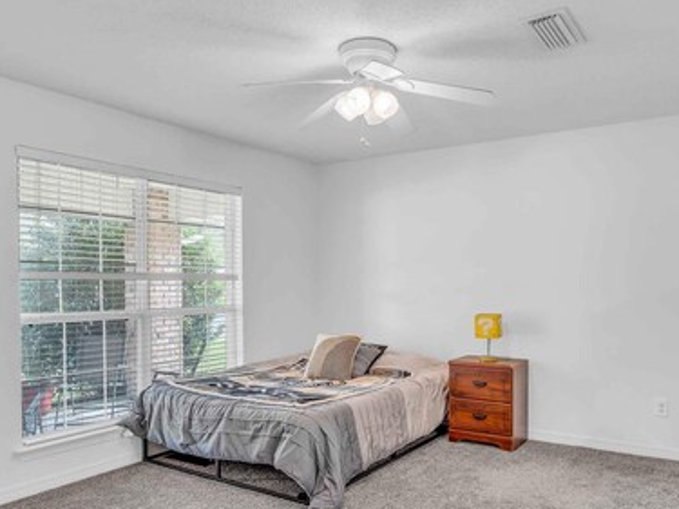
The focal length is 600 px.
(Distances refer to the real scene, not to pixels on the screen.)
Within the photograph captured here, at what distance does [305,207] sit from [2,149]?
9.16 feet

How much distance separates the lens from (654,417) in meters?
4.16

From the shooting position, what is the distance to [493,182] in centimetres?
500

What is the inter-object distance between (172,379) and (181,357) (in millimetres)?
408

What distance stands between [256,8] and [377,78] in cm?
67

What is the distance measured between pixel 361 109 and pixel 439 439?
282 cm

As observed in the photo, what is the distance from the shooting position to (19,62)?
11.3ft

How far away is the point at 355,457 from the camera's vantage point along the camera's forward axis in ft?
11.7

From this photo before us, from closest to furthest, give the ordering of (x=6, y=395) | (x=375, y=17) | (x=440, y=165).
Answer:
1. (x=375, y=17)
2. (x=6, y=395)
3. (x=440, y=165)

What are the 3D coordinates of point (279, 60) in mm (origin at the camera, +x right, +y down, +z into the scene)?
(-307, -1012, 3250)

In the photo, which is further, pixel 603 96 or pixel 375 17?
pixel 603 96

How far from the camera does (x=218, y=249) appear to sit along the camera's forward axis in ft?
16.7

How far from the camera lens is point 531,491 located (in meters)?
3.47

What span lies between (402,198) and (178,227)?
2.02m

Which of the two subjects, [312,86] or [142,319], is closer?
[312,86]

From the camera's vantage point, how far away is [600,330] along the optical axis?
4.43 metres

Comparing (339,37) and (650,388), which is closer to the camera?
(339,37)

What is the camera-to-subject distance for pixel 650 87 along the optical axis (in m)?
3.64

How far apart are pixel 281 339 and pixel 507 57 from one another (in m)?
3.34

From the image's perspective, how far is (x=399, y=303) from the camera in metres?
5.52

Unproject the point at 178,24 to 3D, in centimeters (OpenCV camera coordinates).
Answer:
(-74, -105, 288)

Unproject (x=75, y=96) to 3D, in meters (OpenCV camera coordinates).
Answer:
(-1.69, -1.00, 4.04)

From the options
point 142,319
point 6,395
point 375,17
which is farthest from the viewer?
point 142,319
